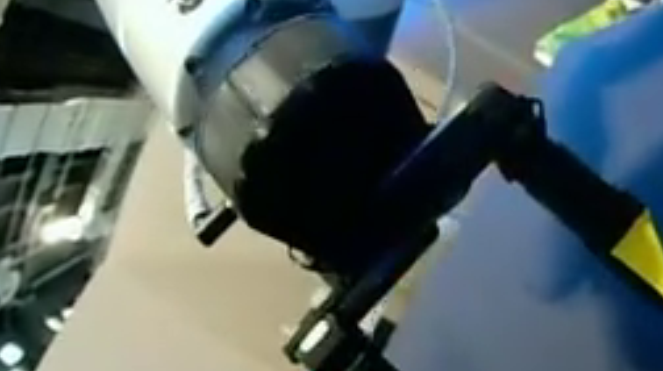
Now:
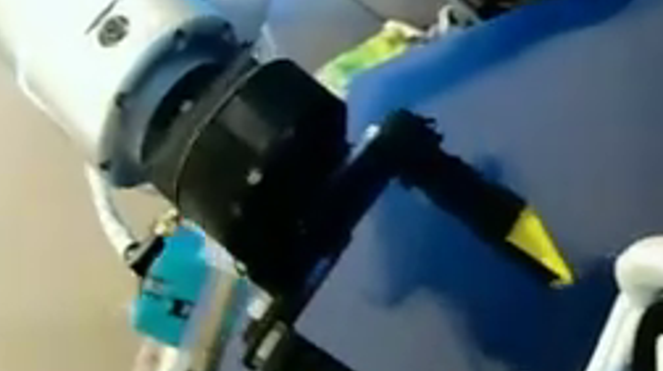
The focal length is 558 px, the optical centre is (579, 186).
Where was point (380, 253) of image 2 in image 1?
[543, 242]
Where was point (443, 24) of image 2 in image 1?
out of view
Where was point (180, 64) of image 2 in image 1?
moved
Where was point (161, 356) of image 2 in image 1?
hidden
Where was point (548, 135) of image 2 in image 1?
out of view
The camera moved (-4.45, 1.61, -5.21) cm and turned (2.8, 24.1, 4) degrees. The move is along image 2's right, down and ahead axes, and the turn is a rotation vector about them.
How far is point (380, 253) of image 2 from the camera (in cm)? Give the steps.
Same point in image 1: (543, 242)
Lens distortion: too large to triangulate
Estimated depth ≈ 58.8 cm
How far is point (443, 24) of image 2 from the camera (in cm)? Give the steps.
Same point in image 1: out of view, so can't triangulate
Estimated depth ≈ 157.9 cm
